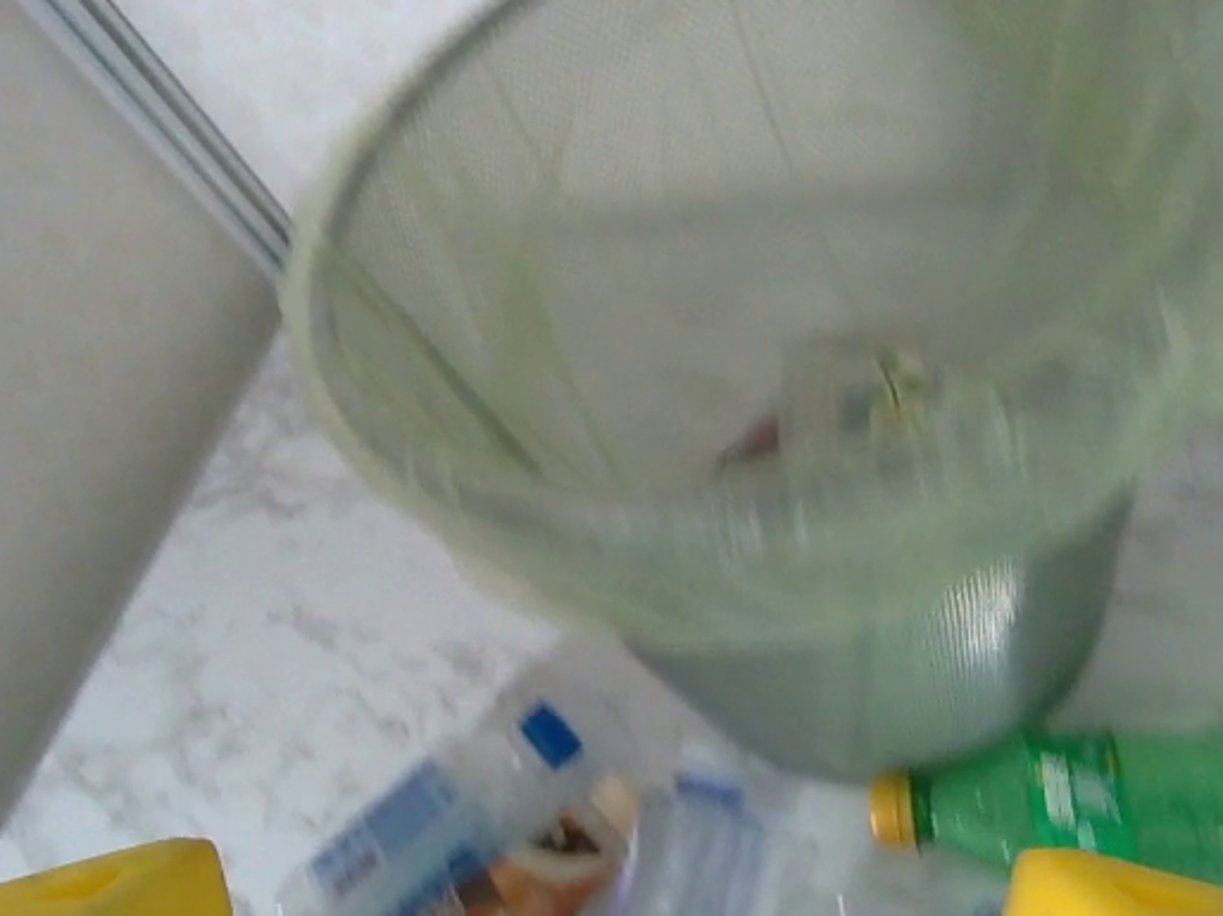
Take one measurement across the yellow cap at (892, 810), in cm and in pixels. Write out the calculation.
True size ≈ 2.8 cm
Edges: (892, 774), (892, 845)
Size in the image = 845 − 774 = 71 px
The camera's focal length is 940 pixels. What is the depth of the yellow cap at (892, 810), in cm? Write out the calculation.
Depth = focal length × true size / size in the image = 940 × 2.8 / 71 = 37.1 cm
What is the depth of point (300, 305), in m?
0.28
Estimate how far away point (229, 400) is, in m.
0.81
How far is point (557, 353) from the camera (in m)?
0.41
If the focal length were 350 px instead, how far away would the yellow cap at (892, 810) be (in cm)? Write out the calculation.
Depth = focal length × true size / size in the image = 350 × 2.8 / 71 = 13.8 cm
